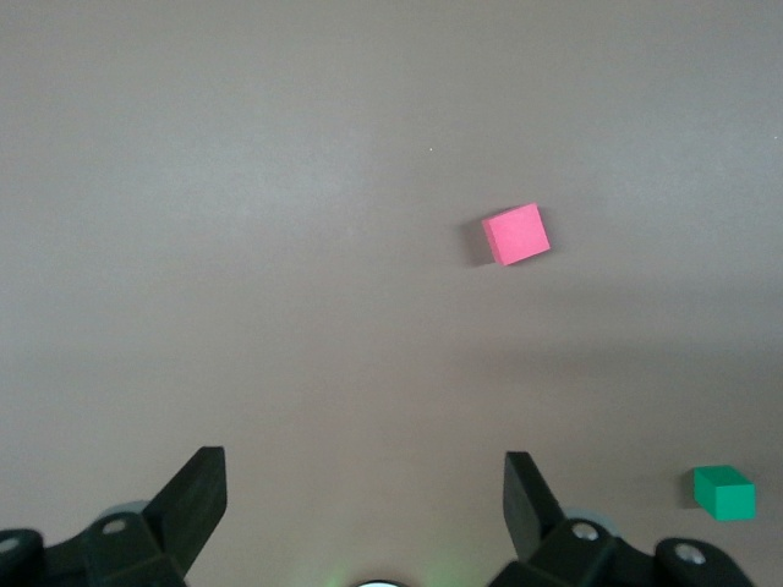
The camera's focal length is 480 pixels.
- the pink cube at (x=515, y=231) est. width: 6.7 cm
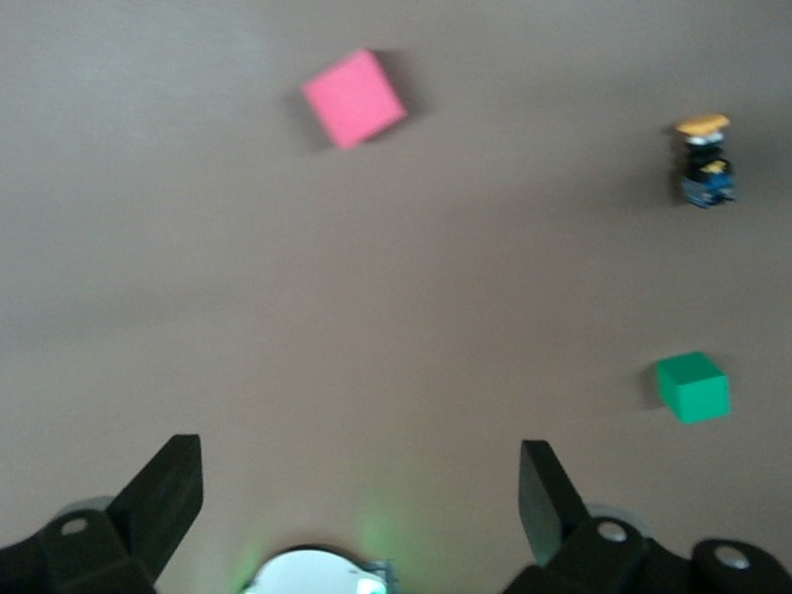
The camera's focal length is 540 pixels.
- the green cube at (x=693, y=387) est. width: 6.8 cm
